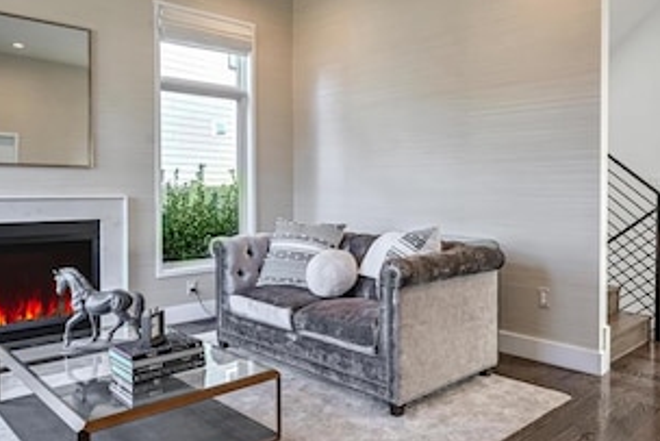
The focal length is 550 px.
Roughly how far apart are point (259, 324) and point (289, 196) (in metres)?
2.27

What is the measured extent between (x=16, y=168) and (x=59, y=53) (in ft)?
3.04

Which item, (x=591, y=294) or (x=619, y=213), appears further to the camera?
(x=619, y=213)

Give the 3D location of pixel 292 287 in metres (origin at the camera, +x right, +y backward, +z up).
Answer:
(-0.23, -3.97, -0.46)

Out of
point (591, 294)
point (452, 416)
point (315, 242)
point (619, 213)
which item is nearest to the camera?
point (452, 416)

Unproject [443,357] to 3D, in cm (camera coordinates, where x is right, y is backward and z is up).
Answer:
(68, -315, -78)

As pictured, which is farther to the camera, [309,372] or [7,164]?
[7,164]

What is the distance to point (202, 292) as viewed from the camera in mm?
5297

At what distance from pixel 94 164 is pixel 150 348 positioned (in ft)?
7.96

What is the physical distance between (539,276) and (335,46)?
2.94m

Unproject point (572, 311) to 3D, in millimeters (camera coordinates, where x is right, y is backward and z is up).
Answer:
(1657, -3564, -615)

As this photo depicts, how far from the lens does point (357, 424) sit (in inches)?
114

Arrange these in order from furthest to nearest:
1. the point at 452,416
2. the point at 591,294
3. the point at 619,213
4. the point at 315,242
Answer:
the point at 619,213
the point at 315,242
the point at 591,294
the point at 452,416

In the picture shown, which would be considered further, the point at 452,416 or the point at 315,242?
the point at 315,242

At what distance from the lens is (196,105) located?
5328mm

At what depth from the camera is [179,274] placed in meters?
5.15

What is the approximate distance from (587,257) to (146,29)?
399 centimetres

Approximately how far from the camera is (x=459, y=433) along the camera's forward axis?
273 cm

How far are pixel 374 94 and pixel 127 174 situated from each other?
2187mm

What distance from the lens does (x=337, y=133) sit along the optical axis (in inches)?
209

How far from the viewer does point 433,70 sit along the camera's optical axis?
14.2ft

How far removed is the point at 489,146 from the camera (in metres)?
3.95

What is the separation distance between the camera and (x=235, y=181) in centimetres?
561
